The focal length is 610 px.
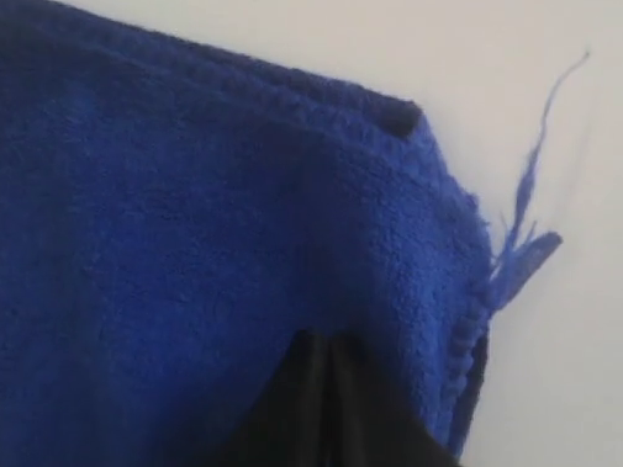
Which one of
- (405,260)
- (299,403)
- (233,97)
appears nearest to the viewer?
(299,403)

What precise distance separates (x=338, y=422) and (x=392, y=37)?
0.097 meters

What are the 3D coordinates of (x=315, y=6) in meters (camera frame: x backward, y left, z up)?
(-0.152, -0.001, 0.057)

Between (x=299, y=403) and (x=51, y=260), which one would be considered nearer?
(x=299, y=403)

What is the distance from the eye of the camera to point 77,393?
0.452 ft

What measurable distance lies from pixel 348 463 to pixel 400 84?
0.322ft

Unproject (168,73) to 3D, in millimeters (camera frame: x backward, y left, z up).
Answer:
(-144, 34, 38)

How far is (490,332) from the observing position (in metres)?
0.140

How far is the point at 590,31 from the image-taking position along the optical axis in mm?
144

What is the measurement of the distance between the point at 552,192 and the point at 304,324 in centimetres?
6.5

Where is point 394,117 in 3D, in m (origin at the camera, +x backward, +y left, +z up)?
(-0.136, -0.019, 0.026)

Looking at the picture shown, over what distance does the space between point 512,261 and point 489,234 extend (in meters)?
0.010

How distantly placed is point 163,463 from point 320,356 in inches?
2.02

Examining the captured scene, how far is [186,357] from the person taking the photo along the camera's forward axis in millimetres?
135

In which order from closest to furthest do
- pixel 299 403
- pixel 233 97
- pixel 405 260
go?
pixel 299 403, pixel 405 260, pixel 233 97

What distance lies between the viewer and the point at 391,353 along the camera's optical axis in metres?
0.115

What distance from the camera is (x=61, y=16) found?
0.149 metres

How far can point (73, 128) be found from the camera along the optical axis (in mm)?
147

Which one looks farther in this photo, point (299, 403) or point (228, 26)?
point (228, 26)

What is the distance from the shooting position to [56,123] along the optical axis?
0.485 ft

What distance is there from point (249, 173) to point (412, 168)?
1.50 inches

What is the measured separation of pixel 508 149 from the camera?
5.63 inches

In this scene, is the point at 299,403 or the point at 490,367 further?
the point at 490,367
